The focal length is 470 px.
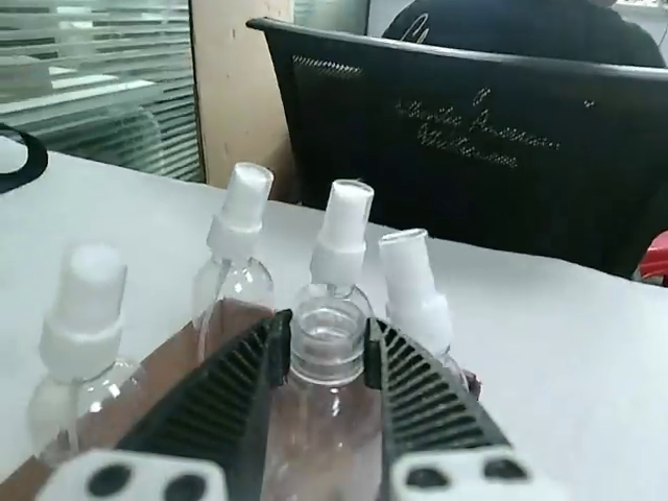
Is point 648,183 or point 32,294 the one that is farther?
point 648,183

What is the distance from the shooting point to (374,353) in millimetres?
126

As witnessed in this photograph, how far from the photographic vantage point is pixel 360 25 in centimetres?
195.4

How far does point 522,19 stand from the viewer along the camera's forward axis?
2.216 ft

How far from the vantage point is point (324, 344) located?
13.7cm

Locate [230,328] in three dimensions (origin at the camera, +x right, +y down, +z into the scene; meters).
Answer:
(-0.057, 0.039, 0.238)

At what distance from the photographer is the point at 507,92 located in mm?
416

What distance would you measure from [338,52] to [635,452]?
0.41 m

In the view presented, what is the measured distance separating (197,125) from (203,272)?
1.01 meters

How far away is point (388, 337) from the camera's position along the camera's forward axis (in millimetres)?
128

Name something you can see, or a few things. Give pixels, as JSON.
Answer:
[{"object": "uncapped clear plastic bottle", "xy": [326, 350]}]

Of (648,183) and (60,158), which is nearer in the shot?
(648,183)

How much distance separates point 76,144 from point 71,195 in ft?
1.62

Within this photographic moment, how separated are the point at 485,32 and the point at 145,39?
670 millimetres

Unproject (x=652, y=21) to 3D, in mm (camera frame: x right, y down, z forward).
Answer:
(1026, -762, 1552)

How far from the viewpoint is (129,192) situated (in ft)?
1.76

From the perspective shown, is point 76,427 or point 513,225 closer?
point 76,427

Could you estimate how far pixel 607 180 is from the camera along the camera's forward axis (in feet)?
1.51
